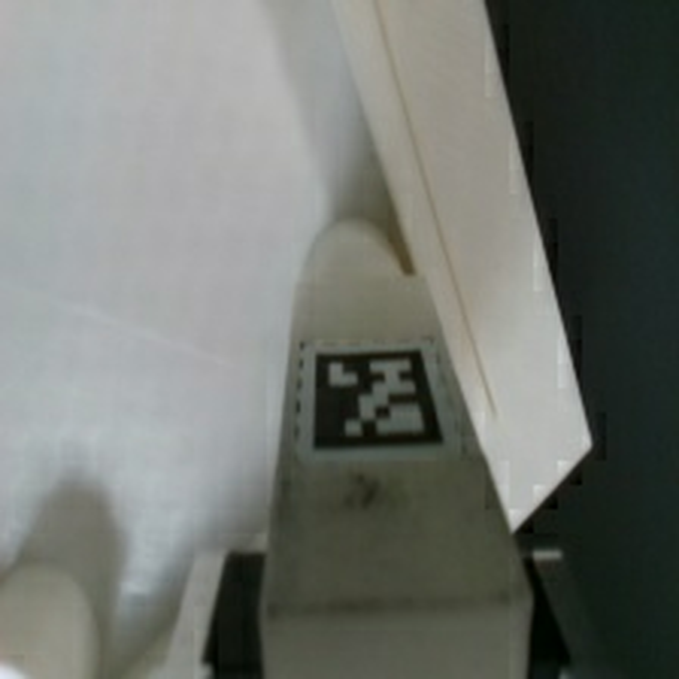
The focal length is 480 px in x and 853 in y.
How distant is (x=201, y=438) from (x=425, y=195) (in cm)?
7.9

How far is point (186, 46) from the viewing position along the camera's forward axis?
0.125m

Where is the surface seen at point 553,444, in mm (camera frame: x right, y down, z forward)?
(56, 17, 129)

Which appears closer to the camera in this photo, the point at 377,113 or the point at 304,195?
the point at 377,113

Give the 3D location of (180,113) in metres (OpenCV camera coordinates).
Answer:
(-0.044, -0.033, 0.128)

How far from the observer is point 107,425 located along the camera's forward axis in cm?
14.2

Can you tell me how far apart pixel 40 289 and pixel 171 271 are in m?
0.035

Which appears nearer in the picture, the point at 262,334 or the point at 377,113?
the point at 377,113

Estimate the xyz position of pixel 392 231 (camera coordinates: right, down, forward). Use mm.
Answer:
(14, -16, 136)

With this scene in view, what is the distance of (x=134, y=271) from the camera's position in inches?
5.31

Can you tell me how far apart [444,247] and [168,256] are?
76 mm

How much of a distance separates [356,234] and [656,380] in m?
0.106

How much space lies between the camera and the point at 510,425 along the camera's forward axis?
12.6 centimetres

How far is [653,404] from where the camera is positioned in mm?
159

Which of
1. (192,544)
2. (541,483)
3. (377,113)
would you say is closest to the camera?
(377,113)

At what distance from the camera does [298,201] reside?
0.135m

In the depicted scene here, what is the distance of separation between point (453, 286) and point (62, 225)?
0.105m

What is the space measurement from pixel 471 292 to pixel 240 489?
0.079 m

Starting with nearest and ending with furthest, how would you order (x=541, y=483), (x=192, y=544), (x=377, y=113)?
1. (x=377, y=113)
2. (x=541, y=483)
3. (x=192, y=544)

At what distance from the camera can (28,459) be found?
0.142m

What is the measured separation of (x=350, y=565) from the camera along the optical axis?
5.6 cm

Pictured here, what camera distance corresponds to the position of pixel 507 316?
12.1 centimetres

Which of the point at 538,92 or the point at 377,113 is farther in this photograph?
the point at 538,92
